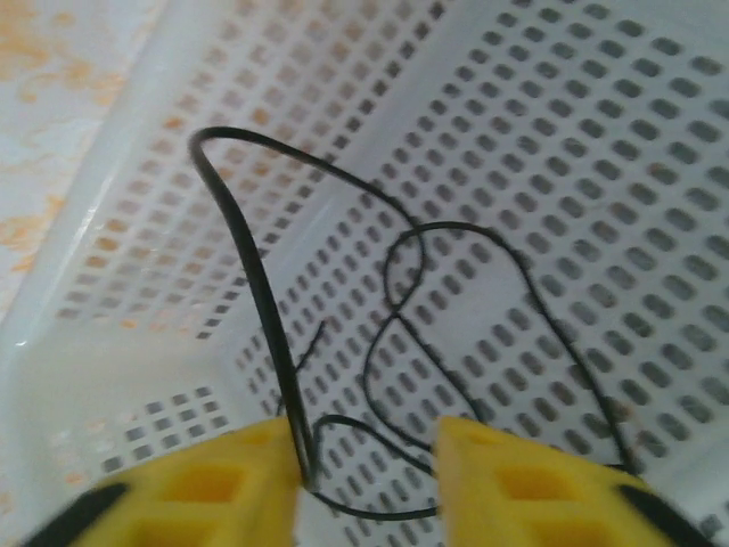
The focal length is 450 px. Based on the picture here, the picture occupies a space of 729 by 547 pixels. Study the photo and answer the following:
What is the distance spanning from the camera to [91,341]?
218 millimetres

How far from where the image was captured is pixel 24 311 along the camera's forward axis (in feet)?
0.653

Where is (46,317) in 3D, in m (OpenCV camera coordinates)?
(-0.146, 0.022, 0.200)

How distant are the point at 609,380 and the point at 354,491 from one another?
0.126 meters

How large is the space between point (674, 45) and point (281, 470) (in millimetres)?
197

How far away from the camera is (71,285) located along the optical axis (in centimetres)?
19.7

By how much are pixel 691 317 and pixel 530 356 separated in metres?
0.057

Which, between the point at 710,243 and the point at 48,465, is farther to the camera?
the point at 48,465

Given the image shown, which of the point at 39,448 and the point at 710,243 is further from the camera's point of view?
the point at 39,448

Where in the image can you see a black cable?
(260, 308)

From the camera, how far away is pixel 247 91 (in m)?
0.185

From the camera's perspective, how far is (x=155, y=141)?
17.8cm

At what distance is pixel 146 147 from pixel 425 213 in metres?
0.122

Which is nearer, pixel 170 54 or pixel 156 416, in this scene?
pixel 170 54

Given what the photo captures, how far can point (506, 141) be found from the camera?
0.194 metres

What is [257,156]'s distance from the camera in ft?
0.676

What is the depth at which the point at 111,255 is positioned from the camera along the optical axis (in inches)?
7.85

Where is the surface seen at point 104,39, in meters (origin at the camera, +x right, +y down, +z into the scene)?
(-0.093, -0.081, 0.155)
